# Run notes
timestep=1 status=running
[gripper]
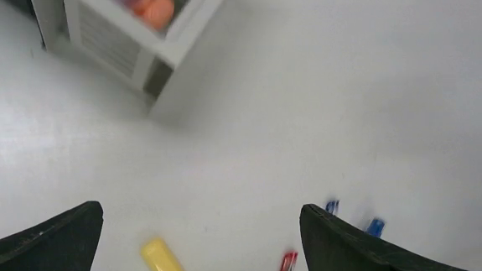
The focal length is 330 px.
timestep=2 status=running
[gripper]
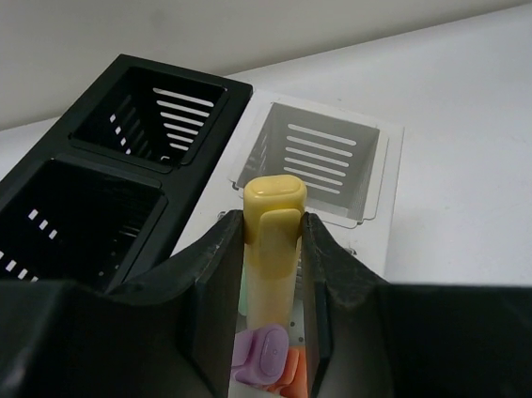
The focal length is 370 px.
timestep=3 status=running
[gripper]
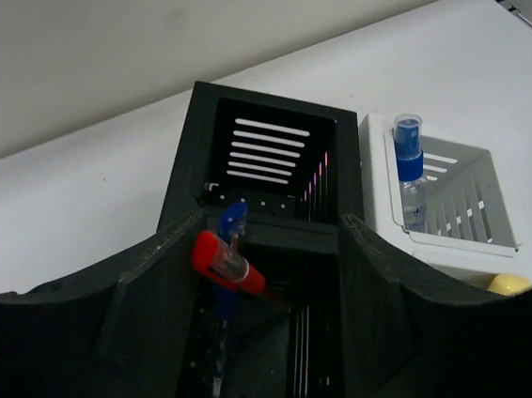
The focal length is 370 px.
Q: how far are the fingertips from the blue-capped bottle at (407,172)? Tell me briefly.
126 mm.

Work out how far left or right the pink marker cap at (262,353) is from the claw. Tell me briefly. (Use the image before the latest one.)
About 4 mm to the left, I think.

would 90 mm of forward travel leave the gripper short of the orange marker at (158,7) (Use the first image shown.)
Yes.

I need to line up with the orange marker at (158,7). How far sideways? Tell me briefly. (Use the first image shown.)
Probably 28 mm to the left.

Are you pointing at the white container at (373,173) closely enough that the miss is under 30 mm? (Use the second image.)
No.

